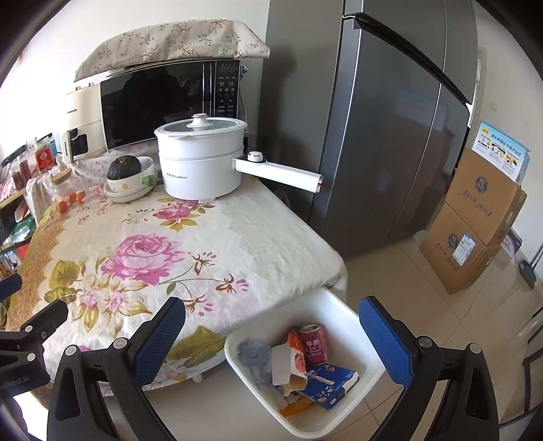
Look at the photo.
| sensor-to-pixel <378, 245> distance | 32.7 inches |
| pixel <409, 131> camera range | 18.8 inches |
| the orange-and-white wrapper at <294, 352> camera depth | 14.5 inches |
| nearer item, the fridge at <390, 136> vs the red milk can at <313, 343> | the red milk can |
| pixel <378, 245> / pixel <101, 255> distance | 37.7 inches |
